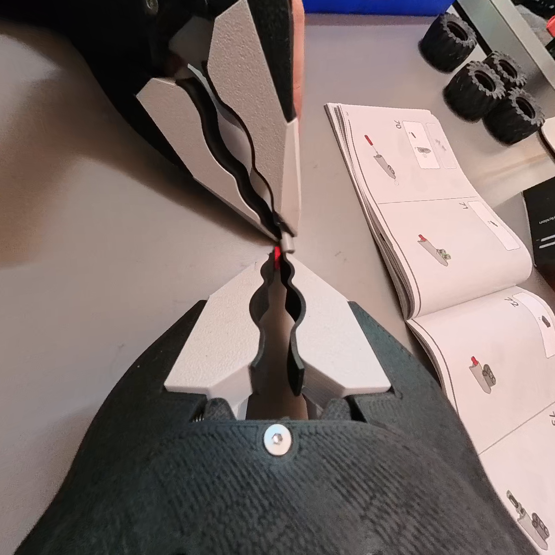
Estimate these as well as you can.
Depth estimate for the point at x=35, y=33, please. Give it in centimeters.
Around 15.4 centimeters.
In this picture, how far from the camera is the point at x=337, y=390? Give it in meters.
The depth is 0.064 meters.
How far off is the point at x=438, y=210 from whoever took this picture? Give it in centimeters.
The camera is 19.9 centimeters from the point at x=438, y=210.
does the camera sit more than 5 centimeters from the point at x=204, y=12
yes
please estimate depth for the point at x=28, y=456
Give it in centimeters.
I'd say 10.1 centimeters.
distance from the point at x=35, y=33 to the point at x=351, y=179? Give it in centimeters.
About 23.9 centimeters.
